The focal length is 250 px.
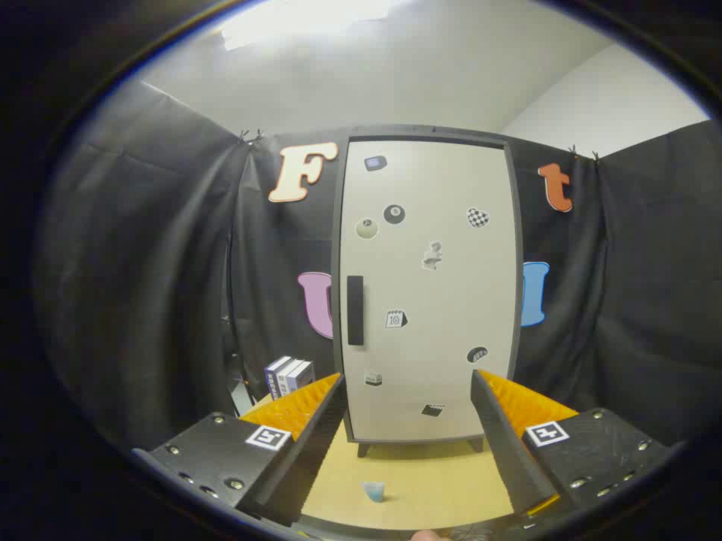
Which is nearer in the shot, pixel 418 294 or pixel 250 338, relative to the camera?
pixel 418 294

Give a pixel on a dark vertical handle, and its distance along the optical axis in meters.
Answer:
[355,309], 0.425 meters

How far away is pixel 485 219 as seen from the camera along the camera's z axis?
40.4 cm

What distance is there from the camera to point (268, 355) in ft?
3.004

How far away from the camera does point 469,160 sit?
0.414 meters

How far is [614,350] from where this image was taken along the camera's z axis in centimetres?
55.4

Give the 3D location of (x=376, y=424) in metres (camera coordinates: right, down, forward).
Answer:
(0.014, 0.393, 0.449)

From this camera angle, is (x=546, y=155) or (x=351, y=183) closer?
(x=351, y=183)

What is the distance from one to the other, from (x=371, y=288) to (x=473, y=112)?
2.388 meters

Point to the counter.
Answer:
[444, 481]

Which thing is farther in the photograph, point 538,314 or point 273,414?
point 538,314

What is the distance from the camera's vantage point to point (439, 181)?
16.56 inches

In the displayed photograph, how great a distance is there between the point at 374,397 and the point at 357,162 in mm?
543

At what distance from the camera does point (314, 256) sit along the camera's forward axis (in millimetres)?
891

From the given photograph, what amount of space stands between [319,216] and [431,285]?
0.602 metres

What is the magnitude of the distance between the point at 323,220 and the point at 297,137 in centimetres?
48.5

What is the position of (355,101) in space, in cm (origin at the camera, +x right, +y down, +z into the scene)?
(-16.0, -173.1, 172.1)

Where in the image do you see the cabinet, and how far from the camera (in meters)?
[427, 289], 0.418 meters

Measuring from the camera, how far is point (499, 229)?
1.307ft

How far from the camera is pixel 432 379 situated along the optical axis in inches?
16.56
